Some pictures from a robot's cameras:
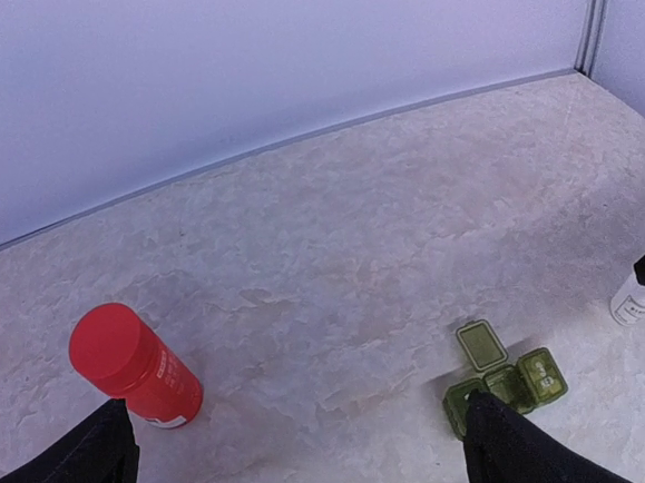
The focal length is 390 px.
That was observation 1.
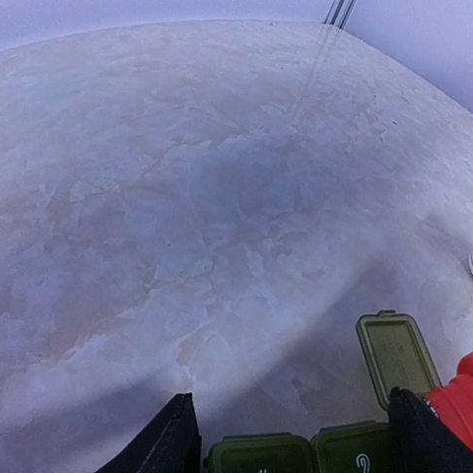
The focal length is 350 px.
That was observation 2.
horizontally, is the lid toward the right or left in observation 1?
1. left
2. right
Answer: 2.
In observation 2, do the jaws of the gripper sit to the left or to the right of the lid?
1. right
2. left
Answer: 2.
